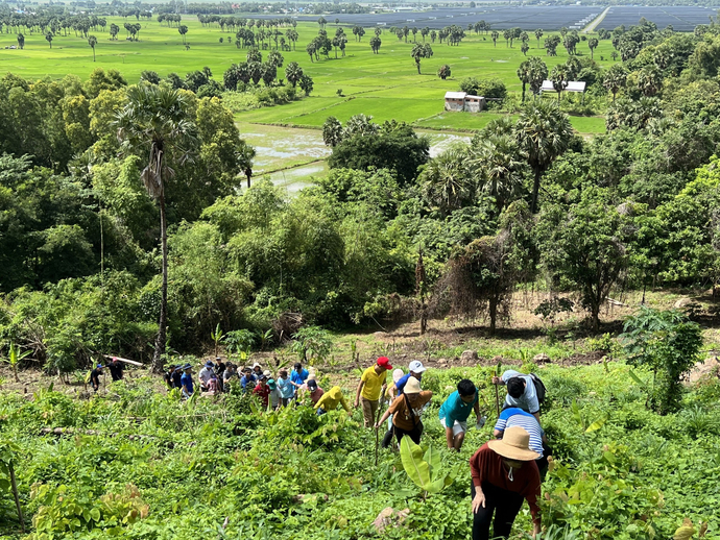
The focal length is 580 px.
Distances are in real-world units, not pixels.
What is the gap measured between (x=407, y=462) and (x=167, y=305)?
18537 mm

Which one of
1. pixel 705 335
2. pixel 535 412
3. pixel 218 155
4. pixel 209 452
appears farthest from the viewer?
pixel 218 155

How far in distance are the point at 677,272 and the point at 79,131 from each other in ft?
128

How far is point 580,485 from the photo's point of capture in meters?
5.88

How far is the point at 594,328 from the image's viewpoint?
21797 millimetres

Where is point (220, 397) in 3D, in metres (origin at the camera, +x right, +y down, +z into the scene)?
(-3.15, 2.89, 13.22)

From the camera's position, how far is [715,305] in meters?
23.3

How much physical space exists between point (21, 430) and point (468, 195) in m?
30.7

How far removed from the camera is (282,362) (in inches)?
813

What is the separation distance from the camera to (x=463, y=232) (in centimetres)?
2916

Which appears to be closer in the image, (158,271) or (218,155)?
(158,271)

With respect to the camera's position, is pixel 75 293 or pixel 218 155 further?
pixel 218 155

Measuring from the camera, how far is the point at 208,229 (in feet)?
89.6

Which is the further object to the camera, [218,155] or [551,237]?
[218,155]

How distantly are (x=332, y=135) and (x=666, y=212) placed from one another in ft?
150

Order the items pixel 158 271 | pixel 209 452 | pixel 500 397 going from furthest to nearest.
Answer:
pixel 158 271, pixel 500 397, pixel 209 452

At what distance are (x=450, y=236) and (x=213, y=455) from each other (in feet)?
76.7

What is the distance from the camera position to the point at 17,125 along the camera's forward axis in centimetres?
4212

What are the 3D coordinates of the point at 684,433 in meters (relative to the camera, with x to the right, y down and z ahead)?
(4.81, 2.43, 8.67)

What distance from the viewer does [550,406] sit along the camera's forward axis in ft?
36.5

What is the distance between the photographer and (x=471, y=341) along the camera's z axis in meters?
22.6

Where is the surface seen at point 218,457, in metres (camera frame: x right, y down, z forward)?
(-2.06, 2.73, 8.52)

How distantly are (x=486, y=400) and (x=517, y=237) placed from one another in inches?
447
